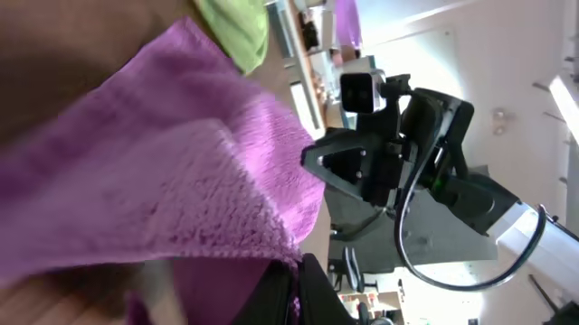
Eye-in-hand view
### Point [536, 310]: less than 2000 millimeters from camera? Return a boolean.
false

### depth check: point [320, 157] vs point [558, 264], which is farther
point [558, 264]

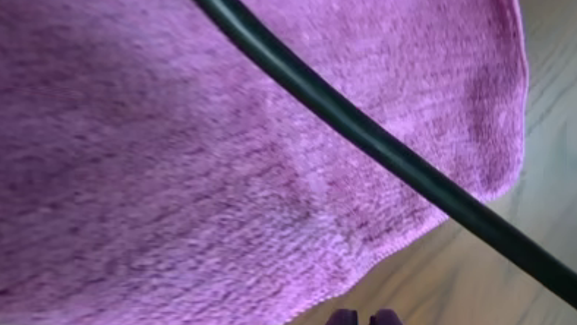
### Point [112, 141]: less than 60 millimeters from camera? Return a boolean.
false

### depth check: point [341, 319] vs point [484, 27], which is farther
point [484, 27]

